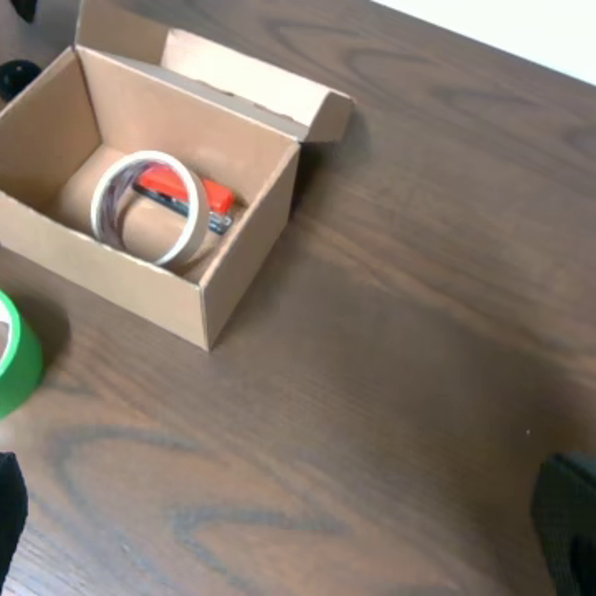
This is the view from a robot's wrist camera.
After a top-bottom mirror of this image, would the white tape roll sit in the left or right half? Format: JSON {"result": "left"}
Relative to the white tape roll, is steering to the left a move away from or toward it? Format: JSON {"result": "toward"}
